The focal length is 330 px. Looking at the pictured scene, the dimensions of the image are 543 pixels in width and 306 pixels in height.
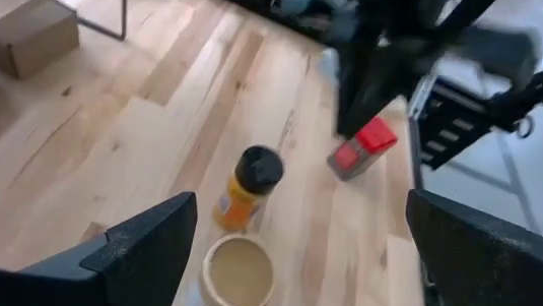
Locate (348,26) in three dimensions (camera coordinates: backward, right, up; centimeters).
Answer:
(-23.5, 5.5, 9.1)

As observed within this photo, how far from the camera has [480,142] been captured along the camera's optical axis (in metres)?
2.220

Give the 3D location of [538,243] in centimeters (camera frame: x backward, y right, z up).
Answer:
(-6.7, 5.4, -1.8)

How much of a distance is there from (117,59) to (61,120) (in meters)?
0.131

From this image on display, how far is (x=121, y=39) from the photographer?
49.6cm

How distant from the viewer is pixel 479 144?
2.205 m

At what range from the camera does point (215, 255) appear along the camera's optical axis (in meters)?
0.252

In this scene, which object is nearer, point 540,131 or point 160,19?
point 160,19

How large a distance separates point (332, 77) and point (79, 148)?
0.442m

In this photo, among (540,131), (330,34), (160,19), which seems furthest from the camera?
(540,131)

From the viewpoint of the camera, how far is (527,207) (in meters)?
1.981

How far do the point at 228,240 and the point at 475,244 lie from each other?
20.7cm

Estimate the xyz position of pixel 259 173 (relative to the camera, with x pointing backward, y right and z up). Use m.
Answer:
(-0.308, -0.012, -0.019)

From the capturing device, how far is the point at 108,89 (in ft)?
1.426

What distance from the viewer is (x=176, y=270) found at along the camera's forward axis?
9.0 centimetres

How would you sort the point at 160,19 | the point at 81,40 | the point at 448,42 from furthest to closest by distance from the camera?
the point at 160,19 → the point at 81,40 → the point at 448,42

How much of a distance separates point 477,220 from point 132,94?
449 millimetres

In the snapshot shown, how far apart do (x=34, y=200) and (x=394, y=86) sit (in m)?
0.355

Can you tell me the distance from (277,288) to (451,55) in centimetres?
29.1

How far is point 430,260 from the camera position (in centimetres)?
9.3

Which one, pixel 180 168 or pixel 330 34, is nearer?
pixel 330 34

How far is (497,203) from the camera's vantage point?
6.232ft

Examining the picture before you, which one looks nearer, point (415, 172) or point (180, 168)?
point (180, 168)
